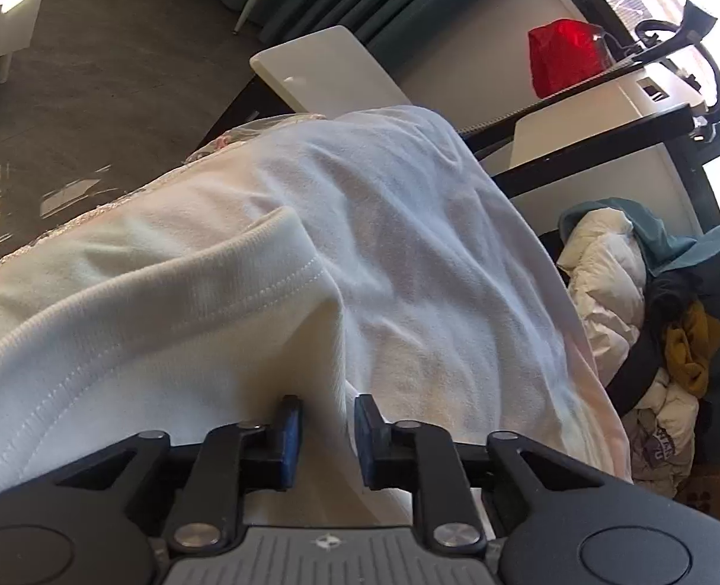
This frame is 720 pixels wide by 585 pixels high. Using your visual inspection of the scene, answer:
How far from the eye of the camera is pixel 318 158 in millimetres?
260

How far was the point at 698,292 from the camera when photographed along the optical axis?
1.008m

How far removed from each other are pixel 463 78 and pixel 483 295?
1188 millimetres

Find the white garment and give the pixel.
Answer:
(217, 314)

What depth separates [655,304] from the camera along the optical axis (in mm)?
956

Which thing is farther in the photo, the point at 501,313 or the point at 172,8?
the point at 172,8

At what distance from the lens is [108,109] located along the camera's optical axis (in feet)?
2.948

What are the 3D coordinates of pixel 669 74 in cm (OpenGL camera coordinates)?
(56.2, 38.7, -57.2)

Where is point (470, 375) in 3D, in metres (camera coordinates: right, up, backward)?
(0.072, -0.053, -0.276)

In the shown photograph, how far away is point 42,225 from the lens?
0.712 m

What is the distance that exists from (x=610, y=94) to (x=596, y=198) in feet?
2.059

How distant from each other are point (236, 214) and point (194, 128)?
1017mm

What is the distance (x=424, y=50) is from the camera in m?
1.276

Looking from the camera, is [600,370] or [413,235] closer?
[413,235]

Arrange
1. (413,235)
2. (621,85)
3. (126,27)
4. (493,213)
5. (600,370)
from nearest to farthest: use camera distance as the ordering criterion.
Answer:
1. (413,235)
2. (493,213)
3. (621,85)
4. (600,370)
5. (126,27)

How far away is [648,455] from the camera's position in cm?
90.3

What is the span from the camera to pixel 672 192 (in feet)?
3.645

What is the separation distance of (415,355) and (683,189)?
1366 millimetres
